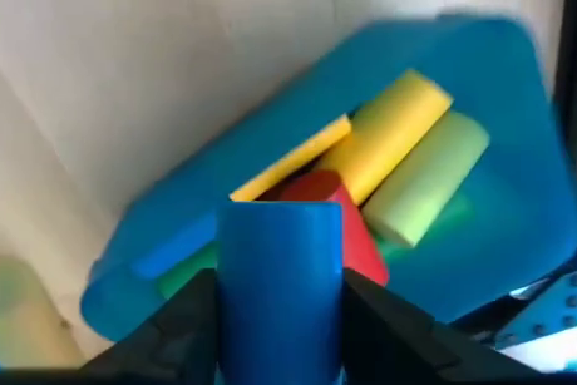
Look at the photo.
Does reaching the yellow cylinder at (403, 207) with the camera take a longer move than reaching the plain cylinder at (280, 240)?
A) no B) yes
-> B
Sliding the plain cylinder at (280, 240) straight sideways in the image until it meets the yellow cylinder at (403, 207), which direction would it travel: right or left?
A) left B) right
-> B
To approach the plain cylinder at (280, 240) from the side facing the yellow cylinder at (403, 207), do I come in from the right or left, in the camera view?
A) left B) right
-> B
